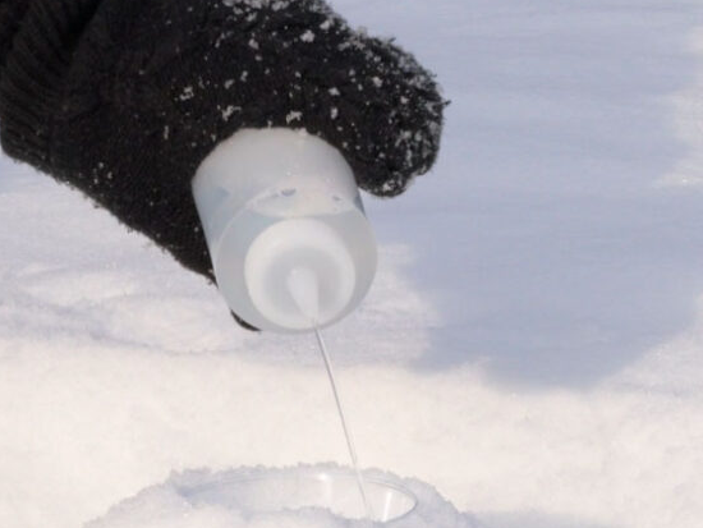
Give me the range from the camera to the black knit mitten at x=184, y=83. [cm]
93.4 cm.

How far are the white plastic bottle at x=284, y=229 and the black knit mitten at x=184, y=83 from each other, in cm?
6.6 cm.

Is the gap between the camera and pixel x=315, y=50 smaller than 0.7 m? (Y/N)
N.

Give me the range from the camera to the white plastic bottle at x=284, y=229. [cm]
93.3 cm.

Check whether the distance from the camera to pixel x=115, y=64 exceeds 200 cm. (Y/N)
N.

